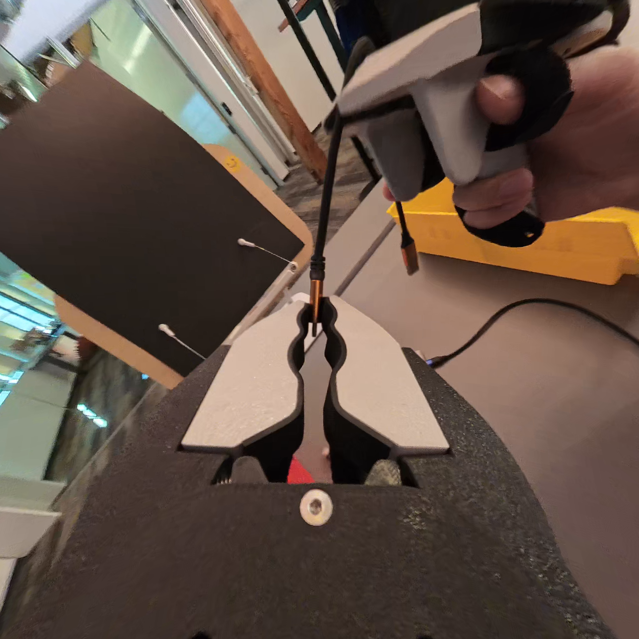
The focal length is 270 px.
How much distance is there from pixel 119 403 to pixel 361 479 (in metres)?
3.619

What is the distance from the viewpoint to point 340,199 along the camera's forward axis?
8.368 ft

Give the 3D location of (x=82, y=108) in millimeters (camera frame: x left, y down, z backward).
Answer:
(343, -306, -389)

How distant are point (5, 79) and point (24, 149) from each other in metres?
3.844

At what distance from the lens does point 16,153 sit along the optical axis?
1.220 feet

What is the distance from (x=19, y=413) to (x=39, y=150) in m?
4.887

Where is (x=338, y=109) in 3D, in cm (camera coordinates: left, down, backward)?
(-0.8, -8.6, -11.1)

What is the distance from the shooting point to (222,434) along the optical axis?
6.6cm

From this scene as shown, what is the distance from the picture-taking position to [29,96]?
10.203ft

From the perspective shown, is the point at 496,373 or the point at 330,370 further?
the point at 330,370

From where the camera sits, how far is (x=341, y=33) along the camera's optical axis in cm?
224.1

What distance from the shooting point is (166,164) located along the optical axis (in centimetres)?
39.3

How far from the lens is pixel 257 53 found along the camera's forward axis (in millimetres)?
2312

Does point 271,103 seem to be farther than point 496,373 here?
Yes

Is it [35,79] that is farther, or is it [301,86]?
[301,86]

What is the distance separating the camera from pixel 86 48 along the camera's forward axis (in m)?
3.199

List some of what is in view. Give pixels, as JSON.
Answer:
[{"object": "blue light", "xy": [427, 359]}, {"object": "yellow bin", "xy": [518, 253]}, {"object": "grey table", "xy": [518, 449]}, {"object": "black usb-c cable", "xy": [328, 193]}]

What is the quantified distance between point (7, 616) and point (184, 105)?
17.341 feet
